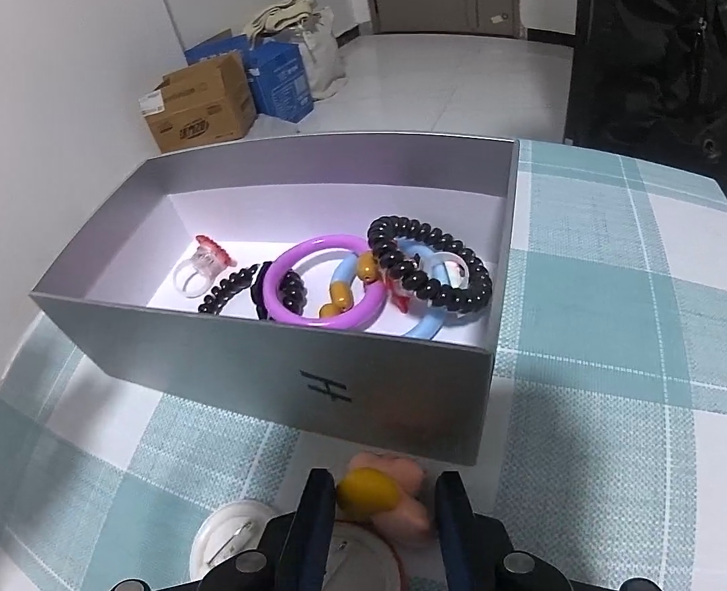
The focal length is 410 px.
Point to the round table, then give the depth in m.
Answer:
(645, 380), 0.128 m

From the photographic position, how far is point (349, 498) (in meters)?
0.103

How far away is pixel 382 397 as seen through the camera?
103mm

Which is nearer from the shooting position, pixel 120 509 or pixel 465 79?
pixel 120 509

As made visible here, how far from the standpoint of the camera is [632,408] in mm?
122

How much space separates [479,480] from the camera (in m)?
0.118

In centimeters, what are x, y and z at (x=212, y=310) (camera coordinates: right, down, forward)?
(-7.0, 0.5, 18.5)

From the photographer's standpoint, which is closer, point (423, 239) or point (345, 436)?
point (345, 436)

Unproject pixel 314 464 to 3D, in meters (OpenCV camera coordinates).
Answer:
(-0.017, 0.057, 0.132)

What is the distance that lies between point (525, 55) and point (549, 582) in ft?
7.096

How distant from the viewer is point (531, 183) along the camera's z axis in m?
0.221

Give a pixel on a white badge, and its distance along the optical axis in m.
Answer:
(228,538), 0.114 m

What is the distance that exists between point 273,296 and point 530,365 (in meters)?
0.102

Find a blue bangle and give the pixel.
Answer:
(430, 320)

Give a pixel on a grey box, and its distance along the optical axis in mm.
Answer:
[269,353], 103 mm

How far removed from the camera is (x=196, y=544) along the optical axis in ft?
0.376

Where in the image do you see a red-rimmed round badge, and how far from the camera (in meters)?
[356, 589], 0.099 meters

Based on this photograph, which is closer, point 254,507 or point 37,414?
point 254,507

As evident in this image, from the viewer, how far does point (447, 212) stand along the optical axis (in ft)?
0.552

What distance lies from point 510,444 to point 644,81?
375 mm

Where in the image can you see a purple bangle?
[326, 283]

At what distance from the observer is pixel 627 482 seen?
0.105 m

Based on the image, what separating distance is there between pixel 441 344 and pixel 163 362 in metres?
0.103
